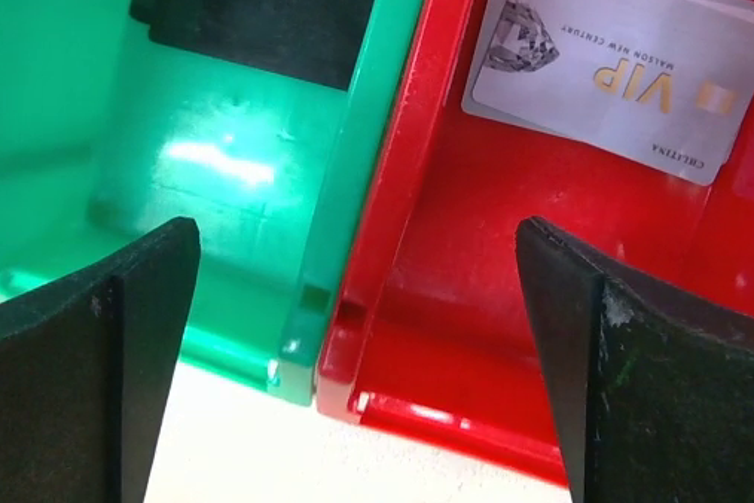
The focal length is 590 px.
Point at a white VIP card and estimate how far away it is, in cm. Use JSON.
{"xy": [643, 70], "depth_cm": 19.3}
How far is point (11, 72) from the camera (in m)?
0.166
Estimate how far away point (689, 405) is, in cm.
7.2
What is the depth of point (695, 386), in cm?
7.1
